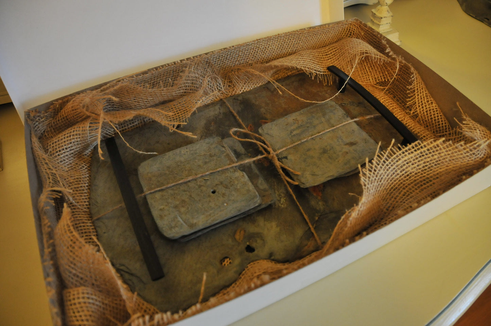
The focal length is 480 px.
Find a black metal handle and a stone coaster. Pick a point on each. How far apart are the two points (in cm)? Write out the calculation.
Black metal handle: at (134, 212), depth ~ 41.7 cm
Stone coaster: at (196, 192), depth ~ 42.6 cm
Gap across the image ~ 5.5 cm
Depth gap = 42.6 - 41.7 = 0.9 cm
Straight-line distance = sqrt(gap across the image**2 + depth gap**2) = sqrt(5.5**2 + 0.9**2) = 5.6 cm
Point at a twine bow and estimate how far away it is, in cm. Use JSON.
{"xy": [266, 152], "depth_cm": 46.3}
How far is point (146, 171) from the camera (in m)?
0.44
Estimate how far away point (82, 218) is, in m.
0.42
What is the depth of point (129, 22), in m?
0.51
